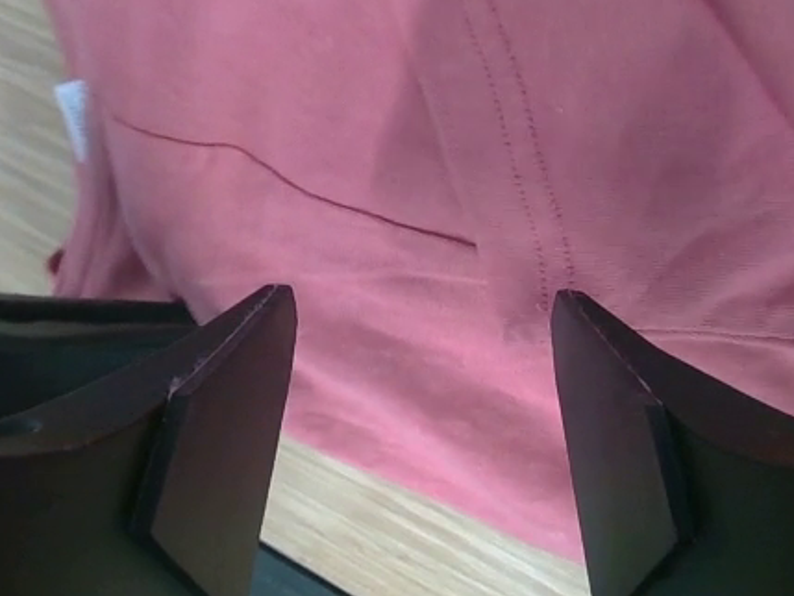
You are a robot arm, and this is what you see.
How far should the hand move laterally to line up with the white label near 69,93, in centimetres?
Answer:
From here, 11.5 centimetres to the left.
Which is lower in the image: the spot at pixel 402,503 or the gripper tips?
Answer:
The spot at pixel 402,503 is lower in the image.
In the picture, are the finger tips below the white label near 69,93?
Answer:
Yep.
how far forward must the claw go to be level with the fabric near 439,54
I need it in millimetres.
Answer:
Roughly 59 millimetres.
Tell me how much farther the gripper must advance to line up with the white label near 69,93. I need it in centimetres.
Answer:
Estimated 9.9 centimetres.
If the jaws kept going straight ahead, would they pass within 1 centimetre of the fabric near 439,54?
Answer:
nope
